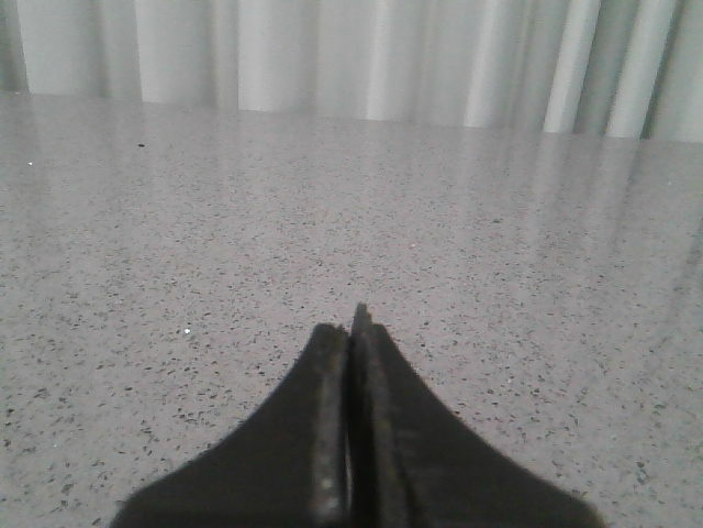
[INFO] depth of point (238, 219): 15.4in
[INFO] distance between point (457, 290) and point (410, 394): 9.1in
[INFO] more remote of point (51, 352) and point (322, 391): point (51, 352)
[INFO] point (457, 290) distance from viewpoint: 12.3in
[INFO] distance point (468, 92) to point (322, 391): 27.3in
